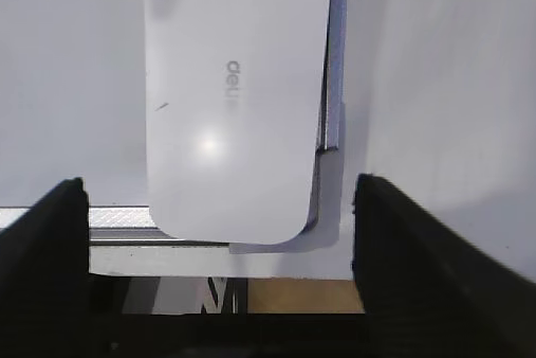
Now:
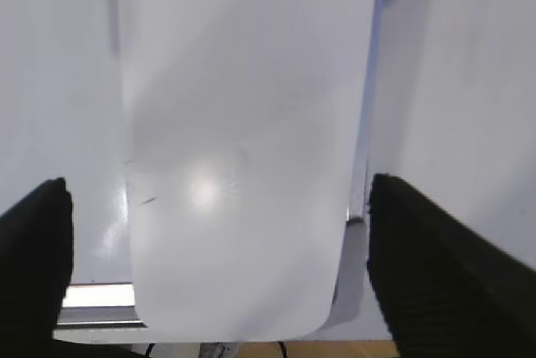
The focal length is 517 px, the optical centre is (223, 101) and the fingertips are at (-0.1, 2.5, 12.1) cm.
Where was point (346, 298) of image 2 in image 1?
[324, 224]
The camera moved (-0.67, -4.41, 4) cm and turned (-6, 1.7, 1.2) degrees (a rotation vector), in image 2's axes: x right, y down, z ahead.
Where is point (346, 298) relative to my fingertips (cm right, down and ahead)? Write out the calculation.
In image 1: (324, 224)
Lens distortion: small
Without the rotation = (324, 224) rotated by (6, -1.7, -1.2) degrees = (308, 166)
Shift in y = 166 - 298 = -132 px
Pixels from centre = 166 - 101 = 65 px
Depth = (focal length × move down - pixels from centre × move ahead) / shift = (517 × (-4.41) - 65 × 4) / (-132) = (-2279.97 - 260) / (-132) = -2539.97 / (-132) = 19.2 cm
Right of the camera = (x - centre x) × depth / focal length = (346 - 223) × 19.2 / 517 = 4.6 cm
Down from the camera = (y - centre y) × depth / focal length = (298 - 101) × 19.2 / 517 = 7.3 cm
Offset = (right, down, depth) - fingertips = (4.6, 7.3, 19.2) - (-0.1, 2.5, 12.1) = (4.7, 4.8, 7.1) cm
Would closing now pinch that exact spot? no
